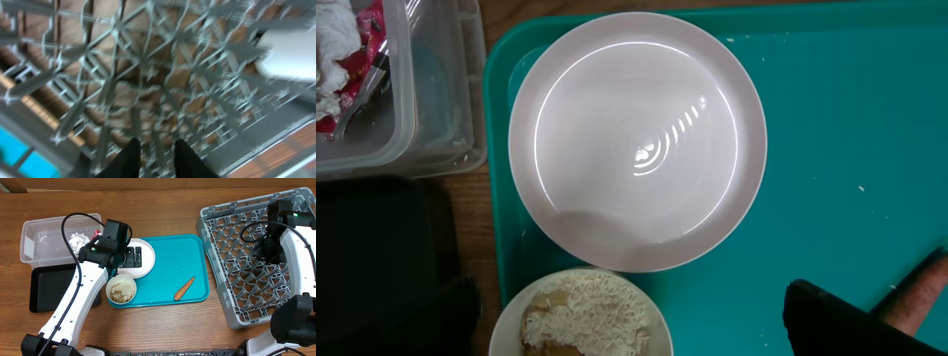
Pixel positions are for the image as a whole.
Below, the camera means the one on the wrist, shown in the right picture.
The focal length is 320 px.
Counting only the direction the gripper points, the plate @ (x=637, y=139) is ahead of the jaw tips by 16.6 cm.
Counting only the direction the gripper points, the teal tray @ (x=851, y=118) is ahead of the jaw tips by 18.4 cm.
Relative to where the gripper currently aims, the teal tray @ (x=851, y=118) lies 17.8 cm right and 0.3 cm up.
